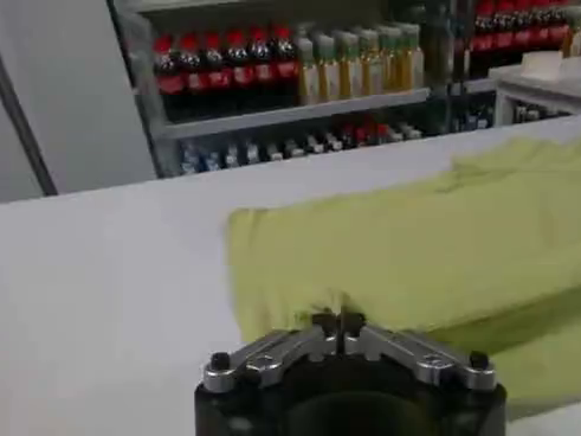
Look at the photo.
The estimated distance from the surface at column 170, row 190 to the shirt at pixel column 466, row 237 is 38.9 cm.
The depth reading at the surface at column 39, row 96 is 165.0 cm.
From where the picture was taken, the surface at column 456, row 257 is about 32.6 cm away.
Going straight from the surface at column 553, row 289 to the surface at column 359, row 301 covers 13.9 cm.
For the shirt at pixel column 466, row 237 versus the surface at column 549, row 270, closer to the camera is the surface at column 549, row 270.
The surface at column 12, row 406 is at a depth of 24.8 cm.
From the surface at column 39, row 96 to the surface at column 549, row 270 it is 190.6 cm.
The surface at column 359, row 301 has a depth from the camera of 29.4 cm.
